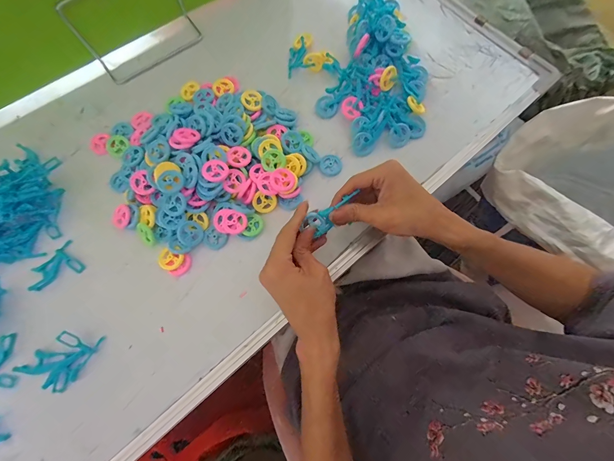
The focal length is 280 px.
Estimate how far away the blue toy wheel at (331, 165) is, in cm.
37.7
